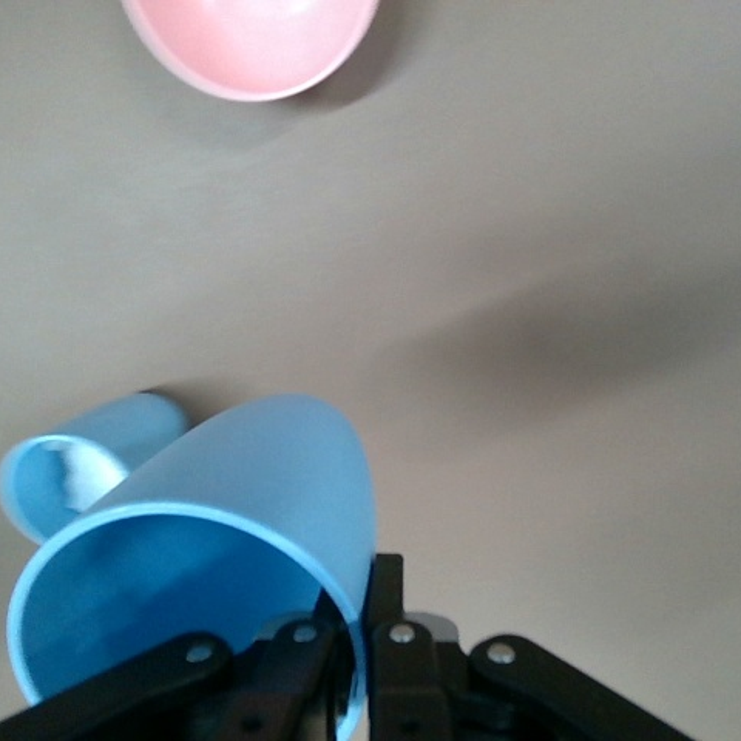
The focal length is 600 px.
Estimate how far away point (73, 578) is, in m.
0.144
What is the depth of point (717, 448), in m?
0.425
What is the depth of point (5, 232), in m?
0.398
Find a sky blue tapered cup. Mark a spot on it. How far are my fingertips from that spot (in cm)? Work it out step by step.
Where the fingertips would meet: pixel (370, 590), depth ≈ 16.4 cm
Sky blue tapered cup: pixel (243, 562), depth ≈ 19.0 cm
Forward = object depth - fingertip depth = 19.0 - 16.4 = 2.6 cm
Right of the fingertips ≈ -4.2 cm
Down from the fingertips ≈ 0.1 cm
Straight-line distance = √(forward² + right² + down²) = √(2.6² + (-4.2)² + 0.1²) = 4.9 cm
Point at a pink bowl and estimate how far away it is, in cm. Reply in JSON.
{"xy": [240, 50], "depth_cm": 33.6}
